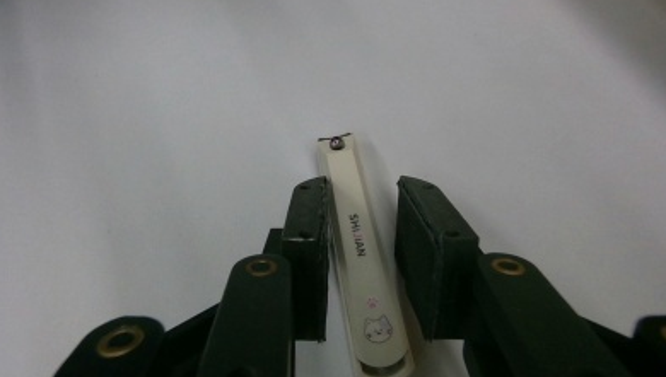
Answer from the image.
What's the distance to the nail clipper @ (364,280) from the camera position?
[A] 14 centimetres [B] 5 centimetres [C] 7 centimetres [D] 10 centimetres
[D]

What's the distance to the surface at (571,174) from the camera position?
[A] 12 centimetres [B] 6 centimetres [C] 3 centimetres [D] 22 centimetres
[A]

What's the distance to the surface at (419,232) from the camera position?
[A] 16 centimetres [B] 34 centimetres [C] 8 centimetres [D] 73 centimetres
[C]

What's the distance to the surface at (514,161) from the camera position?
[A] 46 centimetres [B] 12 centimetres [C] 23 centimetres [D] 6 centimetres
[B]

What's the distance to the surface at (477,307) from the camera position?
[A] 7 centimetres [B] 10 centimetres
[A]

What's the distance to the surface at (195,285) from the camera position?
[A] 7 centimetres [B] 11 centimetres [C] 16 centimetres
[B]

